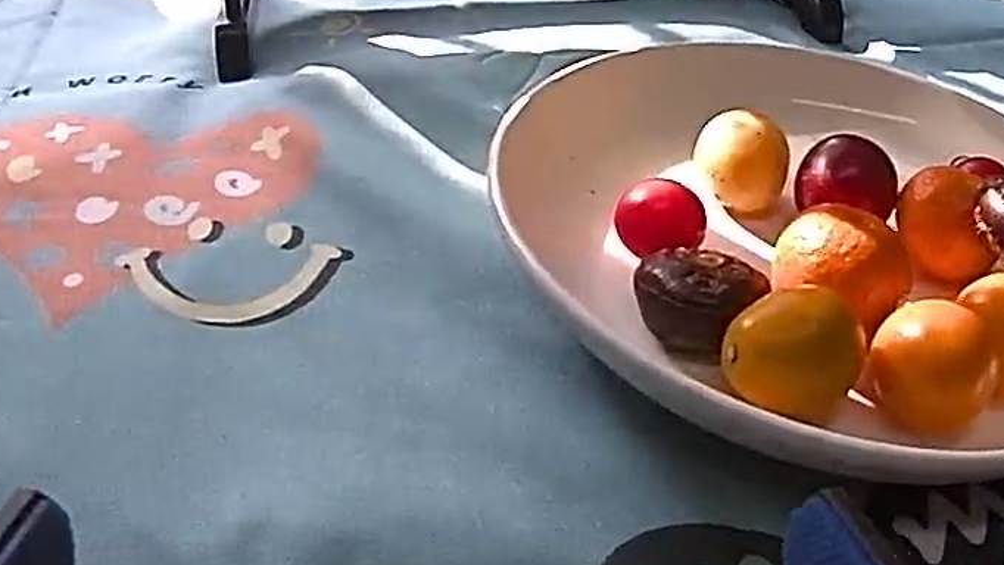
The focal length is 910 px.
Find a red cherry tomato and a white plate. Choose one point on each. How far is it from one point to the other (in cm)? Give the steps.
Red cherry tomato: at (658, 214), depth ≈ 28.7 cm
White plate: at (617, 119), depth ≈ 36.7 cm
Gap across the image ≈ 4.1 cm
Depth gap = 36.7 - 28.7 = 8.0 cm
Straight-line distance = √(gap across the image² + depth gap²) = √(4.1² + 8.0²) = 9.0 cm
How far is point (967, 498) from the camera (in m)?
0.219
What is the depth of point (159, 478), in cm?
23.4
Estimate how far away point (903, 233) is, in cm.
28.9
